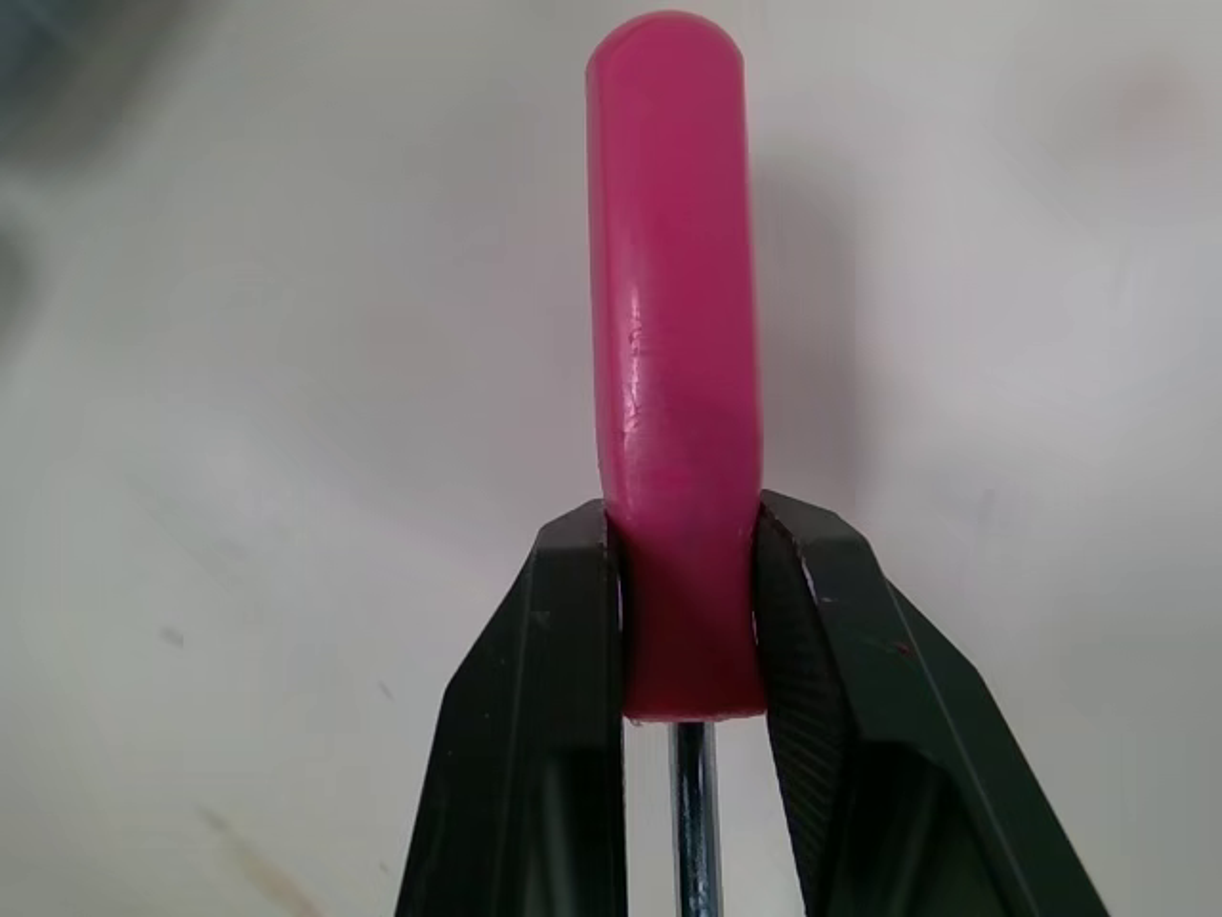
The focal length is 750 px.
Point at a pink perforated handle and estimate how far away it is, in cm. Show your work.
Position in the image: (663, 77)
Opposite edges: (596, 370), (755, 363)
Size in the image = √((755 - 596)² + (370 - 363)²) = 159 px
Physical size ≈ 1.9 cm
Distance from the camera = focal length × physical size / size in the image = 750 × 1.9 / 159 = 9.0 cm
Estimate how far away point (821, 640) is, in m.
0.07
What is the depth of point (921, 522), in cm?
10.9
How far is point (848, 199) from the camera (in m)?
0.12
